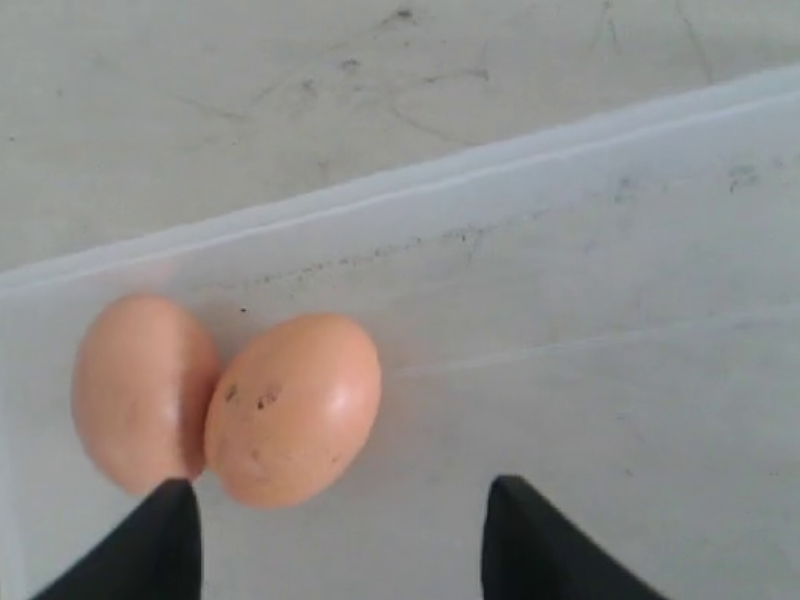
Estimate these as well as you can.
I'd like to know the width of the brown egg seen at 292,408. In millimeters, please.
Approximately 52 millimeters.
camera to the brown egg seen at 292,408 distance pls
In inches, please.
It's 7.0 inches away.
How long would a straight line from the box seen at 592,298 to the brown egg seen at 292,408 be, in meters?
That's roughly 0.086 meters.
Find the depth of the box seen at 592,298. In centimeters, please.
About 20.0 centimeters from the camera.
